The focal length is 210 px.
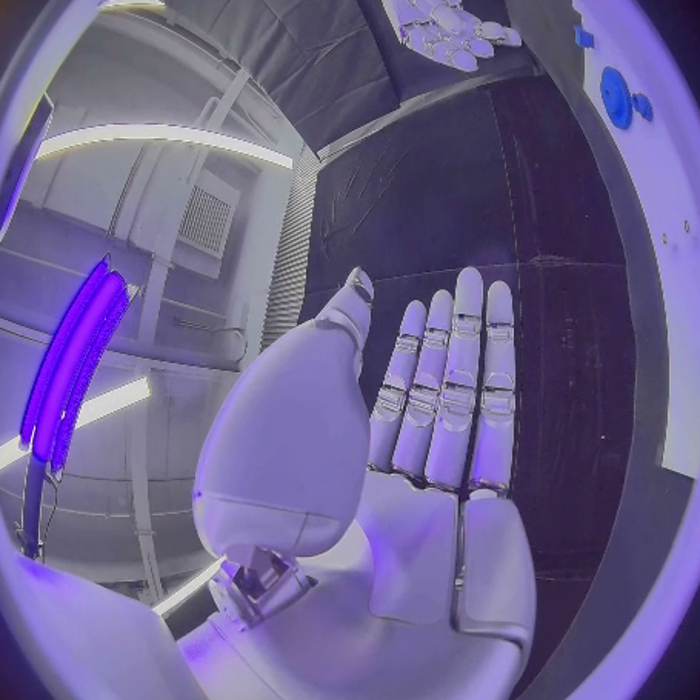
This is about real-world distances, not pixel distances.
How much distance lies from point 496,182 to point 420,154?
1.259ft

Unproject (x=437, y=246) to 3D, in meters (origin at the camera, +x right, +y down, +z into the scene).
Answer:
(0.324, -0.305, 0.701)

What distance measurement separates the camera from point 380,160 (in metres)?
0.930

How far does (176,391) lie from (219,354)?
0.561 meters

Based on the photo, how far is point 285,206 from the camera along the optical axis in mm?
1686

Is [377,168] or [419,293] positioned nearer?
[419,293]

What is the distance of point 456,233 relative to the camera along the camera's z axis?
652mm

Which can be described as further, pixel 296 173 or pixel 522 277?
pixel 296 173

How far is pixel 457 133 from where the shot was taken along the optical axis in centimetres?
64.4

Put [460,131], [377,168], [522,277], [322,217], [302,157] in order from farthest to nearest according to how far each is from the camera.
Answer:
[302,157]
[322,217]
[377,168]
[460,131]
[522,277]

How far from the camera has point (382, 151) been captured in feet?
3.045

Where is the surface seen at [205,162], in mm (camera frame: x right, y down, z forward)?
(-1528, -1596, 1569)

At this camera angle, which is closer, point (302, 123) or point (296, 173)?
point (302, 123)

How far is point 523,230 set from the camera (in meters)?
0.480

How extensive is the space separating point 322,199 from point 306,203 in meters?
0.254

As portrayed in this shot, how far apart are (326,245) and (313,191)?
53.8cm

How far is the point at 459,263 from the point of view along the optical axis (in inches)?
25.27

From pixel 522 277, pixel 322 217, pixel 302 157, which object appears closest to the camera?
pixel 522 277

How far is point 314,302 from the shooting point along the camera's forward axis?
1.175 metres

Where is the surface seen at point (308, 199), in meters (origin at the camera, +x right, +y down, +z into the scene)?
(-0.312, -0.914, 1.416)

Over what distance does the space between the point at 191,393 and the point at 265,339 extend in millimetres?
1012

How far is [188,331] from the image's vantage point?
5.860ft

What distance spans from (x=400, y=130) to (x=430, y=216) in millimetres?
524
